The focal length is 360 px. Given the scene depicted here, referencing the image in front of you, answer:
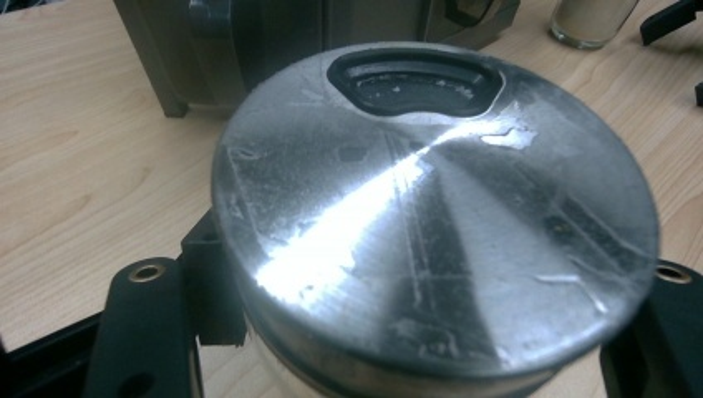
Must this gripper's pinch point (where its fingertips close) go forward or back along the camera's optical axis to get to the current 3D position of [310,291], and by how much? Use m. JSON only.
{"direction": "back", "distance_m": 0.053}

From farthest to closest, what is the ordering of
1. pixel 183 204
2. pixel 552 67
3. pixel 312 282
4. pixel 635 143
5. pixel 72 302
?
pixel 552 67, pixel 635 143, pixel 183 204, pixel 72 302, pixel 312 282

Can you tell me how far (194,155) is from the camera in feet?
0.718

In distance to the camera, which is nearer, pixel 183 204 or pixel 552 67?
pixel 183 204

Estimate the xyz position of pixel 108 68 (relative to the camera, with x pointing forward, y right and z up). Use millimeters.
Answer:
(262, -179, 96)

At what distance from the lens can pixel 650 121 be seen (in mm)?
267

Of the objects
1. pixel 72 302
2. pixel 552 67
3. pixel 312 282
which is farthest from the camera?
pixel 552 67

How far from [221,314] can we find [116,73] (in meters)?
0.250

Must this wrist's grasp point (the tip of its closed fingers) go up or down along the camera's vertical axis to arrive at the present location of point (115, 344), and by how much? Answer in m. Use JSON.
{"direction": "down", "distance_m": 0.024}

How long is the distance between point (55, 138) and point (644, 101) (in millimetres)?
418

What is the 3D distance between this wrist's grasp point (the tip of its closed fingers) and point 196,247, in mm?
55

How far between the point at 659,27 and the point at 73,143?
480mm

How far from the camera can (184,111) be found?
0.782 ft

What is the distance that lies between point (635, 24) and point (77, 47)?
1.724 feet

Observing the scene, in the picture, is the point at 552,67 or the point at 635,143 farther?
the point at 552,67

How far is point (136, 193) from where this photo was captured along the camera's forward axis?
7.74 inches

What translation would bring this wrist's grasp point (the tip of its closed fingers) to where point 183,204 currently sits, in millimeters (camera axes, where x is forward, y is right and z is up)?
(83, -101, -1)

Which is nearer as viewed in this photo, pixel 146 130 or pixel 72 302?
pixel 72 302

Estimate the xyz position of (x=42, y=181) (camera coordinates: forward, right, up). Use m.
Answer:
(0.195, -0.170, 0.010)

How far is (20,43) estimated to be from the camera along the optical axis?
27.2 cm

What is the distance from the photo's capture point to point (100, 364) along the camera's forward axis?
0.060 metres

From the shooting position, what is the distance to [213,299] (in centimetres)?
8.7

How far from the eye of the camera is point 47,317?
15.2 cm

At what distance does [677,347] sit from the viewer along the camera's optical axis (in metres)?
0.061

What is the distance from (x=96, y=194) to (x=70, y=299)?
0.199 ft

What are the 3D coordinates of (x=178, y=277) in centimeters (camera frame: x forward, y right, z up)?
(8.1, -3.9, -1.8)
